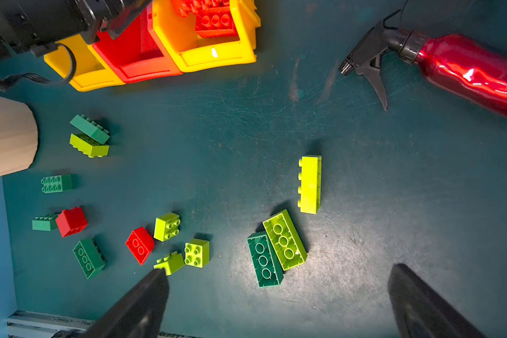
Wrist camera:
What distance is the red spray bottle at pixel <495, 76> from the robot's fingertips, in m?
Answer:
0.256
